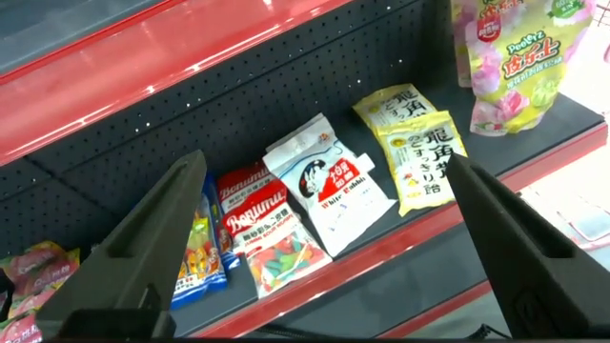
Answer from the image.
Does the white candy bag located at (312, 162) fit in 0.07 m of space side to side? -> no
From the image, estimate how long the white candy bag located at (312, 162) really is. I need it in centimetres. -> 20.9 cm
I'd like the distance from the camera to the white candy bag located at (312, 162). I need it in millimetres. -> 548 mm
